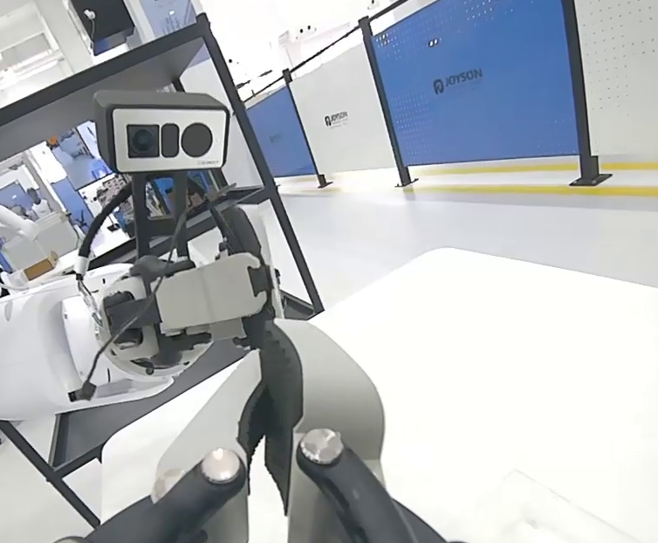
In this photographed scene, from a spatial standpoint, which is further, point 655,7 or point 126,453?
point 655,7

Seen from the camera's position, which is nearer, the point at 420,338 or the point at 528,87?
the point at 420,338

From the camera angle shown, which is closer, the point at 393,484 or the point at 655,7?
the point at 393,484

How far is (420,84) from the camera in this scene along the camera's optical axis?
256.4 centimetres

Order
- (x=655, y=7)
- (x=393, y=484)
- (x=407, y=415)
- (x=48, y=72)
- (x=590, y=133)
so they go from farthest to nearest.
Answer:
1. (x=48, y=72)
2. (x=590, y=133)
3. (x=655, y=7)
4. (x=407, y=415)
5. (x=393, y=484)

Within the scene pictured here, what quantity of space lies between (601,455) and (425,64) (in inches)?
100.28

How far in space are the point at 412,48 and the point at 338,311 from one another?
2325mm

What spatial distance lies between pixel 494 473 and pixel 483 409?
0.221ft

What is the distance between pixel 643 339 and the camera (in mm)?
392

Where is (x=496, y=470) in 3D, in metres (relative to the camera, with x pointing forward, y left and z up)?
(0.316, -0.127, -0.154)

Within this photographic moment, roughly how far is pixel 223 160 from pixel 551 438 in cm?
31.4

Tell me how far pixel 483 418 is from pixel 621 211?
6.302 ft

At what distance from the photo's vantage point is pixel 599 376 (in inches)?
14.53

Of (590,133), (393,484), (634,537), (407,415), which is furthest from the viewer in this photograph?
(590,133)

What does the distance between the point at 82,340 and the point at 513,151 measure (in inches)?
95.75

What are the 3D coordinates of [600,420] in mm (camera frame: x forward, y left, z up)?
(330, -209, -117)

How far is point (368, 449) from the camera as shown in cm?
8.7

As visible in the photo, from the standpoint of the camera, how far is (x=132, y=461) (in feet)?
1.384

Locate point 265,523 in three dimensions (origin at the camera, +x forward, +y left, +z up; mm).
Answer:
(316, 52, -207)

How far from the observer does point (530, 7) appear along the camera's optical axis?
200.7 centimetres

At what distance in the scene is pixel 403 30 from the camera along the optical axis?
2.504 meters

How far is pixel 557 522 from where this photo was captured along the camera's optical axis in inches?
10.63

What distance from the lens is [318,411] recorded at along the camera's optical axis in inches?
3.37
